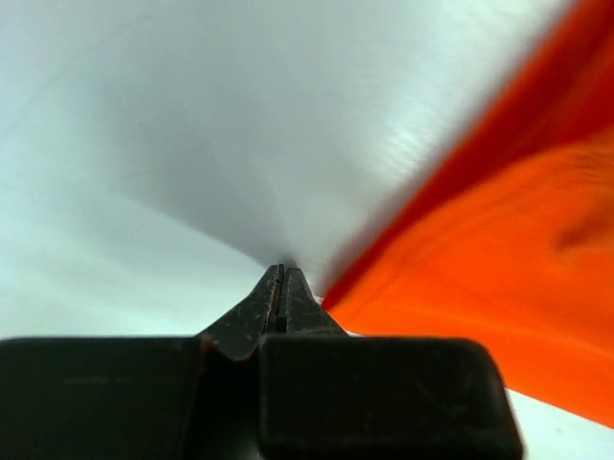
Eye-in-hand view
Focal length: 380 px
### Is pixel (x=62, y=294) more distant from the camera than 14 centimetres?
Yes

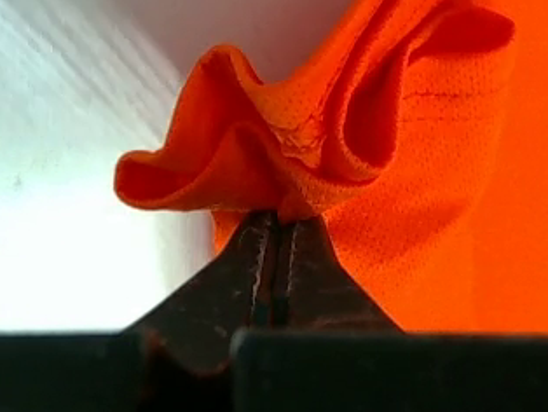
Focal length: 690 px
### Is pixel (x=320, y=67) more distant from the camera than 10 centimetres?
Yes

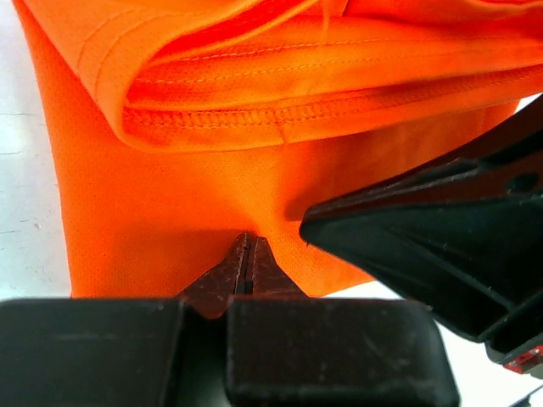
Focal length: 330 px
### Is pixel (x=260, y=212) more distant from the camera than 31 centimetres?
No

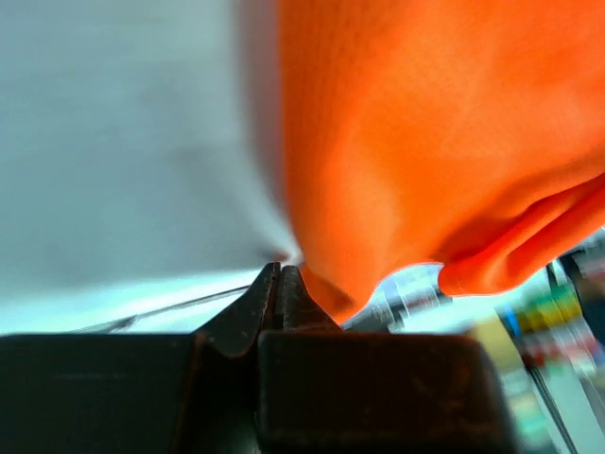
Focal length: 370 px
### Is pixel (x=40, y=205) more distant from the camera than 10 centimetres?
No

